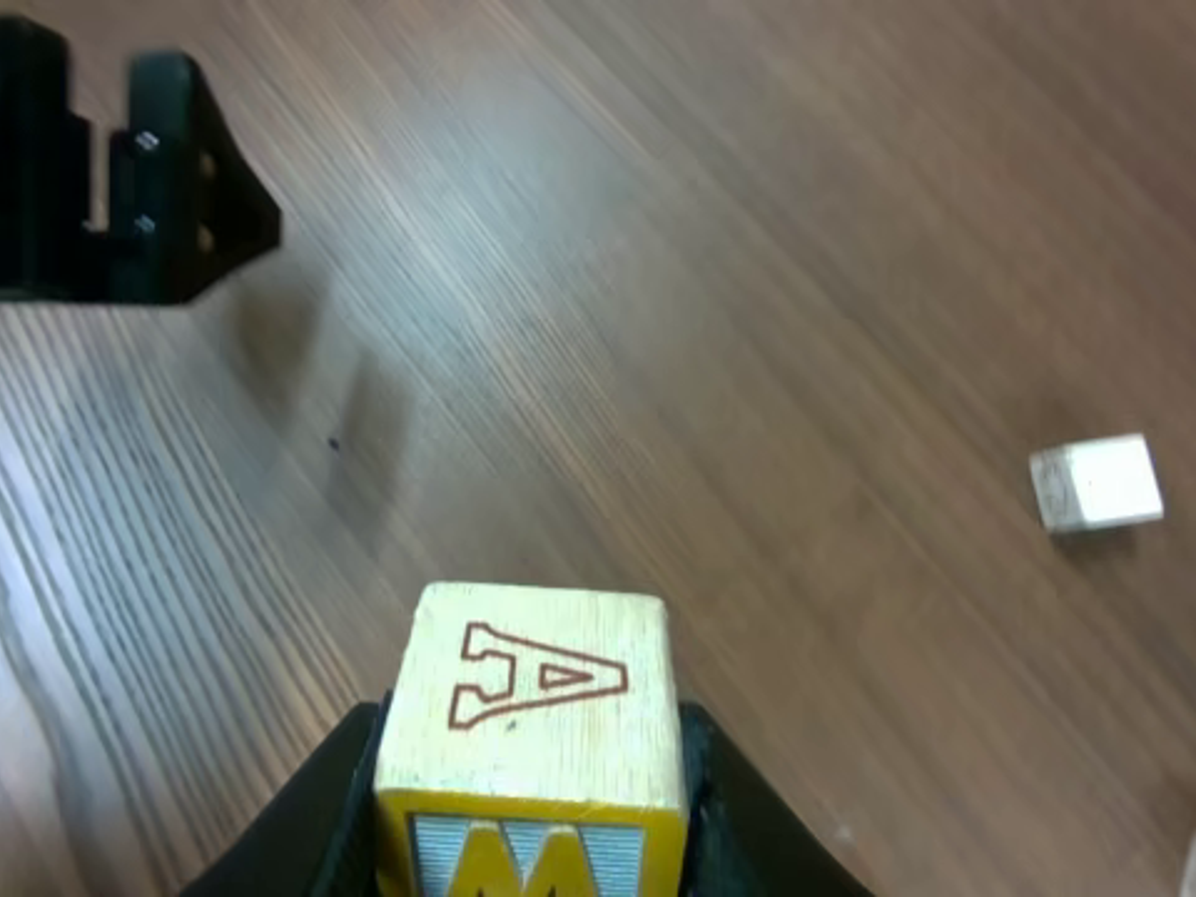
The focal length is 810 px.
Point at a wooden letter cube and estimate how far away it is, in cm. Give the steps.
Position in the image: (529, 751)
Edges: (382, 740), (678, 740)
Size in pixels = 678 - 382 = 296 px
True size ≈ 3.0 cm
Depth = focal length * true size / size in pixels = 810 * 3.0 / 296 = 8.2 cm
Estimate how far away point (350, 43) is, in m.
0.39
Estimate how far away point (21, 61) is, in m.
0.19
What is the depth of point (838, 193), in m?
0.36
